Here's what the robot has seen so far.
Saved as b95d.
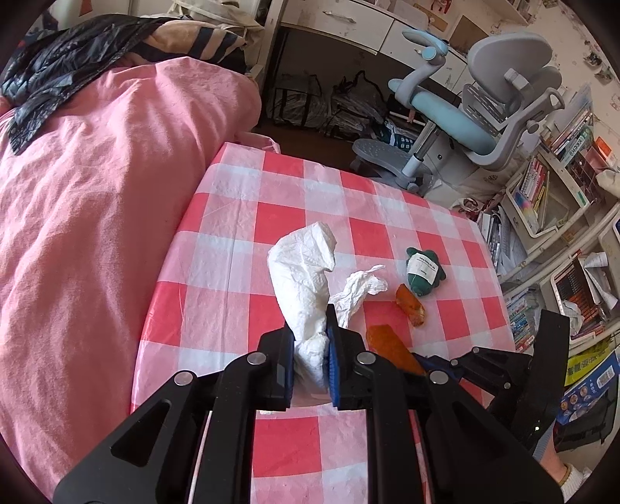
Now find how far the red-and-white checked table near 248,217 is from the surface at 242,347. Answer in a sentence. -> Taking depth into account, the surface at 242,347 and the red-and-white checked table near 248,217 are 13.1 cm apart.
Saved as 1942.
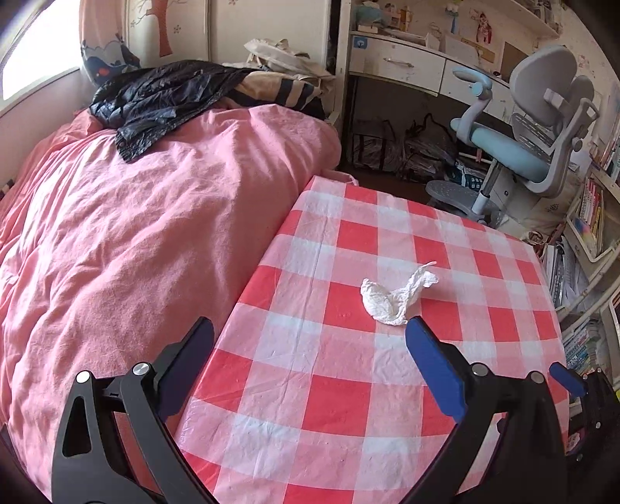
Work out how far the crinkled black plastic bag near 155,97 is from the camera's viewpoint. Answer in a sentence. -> The crinkled black plastic bag near 155,97 has a depth from the camera of 44.5 cm.
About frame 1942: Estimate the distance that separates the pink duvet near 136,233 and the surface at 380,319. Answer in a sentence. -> Measured in 3D, the distance from the pink duvet near 136,233 to the surface at 380,319 is 29.1 cm.
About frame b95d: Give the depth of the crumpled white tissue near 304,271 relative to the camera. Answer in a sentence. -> From the look of it, the crumpled white tissue near 304,271 is 11.2 cm from the camera.
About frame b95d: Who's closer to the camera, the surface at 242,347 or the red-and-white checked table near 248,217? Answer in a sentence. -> Of the red-and-white checked table near 248,217 and the surface at 242,347, the one nearer the lens is the surface at 242,347.
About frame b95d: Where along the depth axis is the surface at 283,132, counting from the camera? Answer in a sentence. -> The range from the camera to the surface at 283,132 is 112.4 cm.
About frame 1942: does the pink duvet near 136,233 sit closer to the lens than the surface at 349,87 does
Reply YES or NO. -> YES
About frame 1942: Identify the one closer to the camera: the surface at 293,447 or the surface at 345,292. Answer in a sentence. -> In the depth comparison of the surface at 293,447 and the surface at 345,292, the closer one is the surface at 293,447.
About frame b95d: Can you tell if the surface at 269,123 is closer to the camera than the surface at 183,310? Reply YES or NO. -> NO
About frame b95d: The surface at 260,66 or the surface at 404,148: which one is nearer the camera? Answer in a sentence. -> In the comparison between the surface at 260,66 and the surface at 404,148, the closer to the camera is the surface at 260,66.
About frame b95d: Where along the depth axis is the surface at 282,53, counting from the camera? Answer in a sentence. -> In camera coordinates, the surface at 282,53 has a depth of 101.0 cm.
